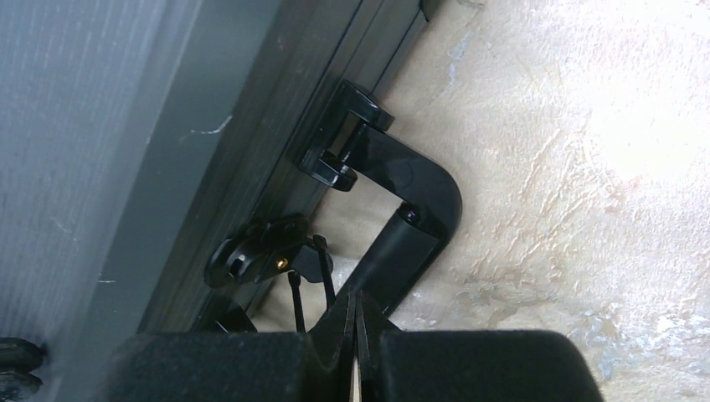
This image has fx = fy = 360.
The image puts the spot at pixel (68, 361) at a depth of 11.8 cm.
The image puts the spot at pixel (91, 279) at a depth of 10.6 cm.
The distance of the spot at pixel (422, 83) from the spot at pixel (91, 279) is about 14.1 cm.
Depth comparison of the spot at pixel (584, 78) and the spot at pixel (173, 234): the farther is the spot at pixel (584, 78).
